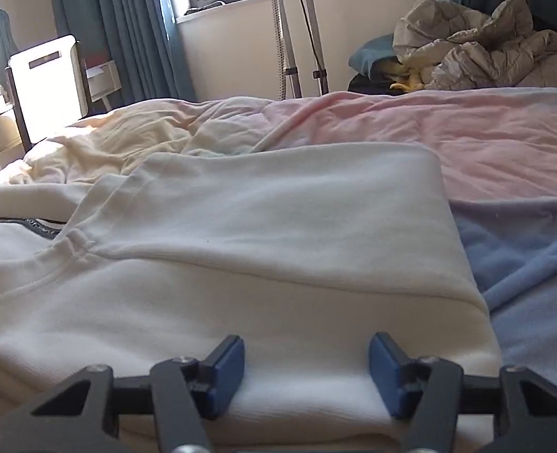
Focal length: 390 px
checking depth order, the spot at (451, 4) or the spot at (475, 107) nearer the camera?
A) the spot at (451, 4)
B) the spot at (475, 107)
B) the spot at (475, 107)
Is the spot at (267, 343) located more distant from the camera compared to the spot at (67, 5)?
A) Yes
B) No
B) No
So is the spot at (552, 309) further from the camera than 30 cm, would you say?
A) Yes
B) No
B) No
